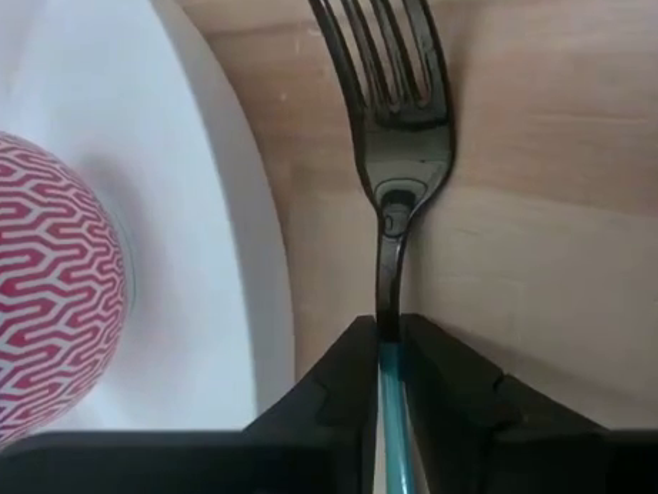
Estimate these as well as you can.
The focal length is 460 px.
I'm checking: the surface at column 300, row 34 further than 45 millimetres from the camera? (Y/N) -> Y
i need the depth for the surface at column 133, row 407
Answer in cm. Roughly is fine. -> 18 centimetres
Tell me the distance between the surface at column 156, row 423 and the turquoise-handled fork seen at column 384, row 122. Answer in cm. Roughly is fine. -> 14 centimetres
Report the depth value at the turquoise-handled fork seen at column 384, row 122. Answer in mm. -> 84 millimetres
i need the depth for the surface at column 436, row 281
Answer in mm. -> 87 millimetres
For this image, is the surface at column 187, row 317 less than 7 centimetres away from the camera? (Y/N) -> N
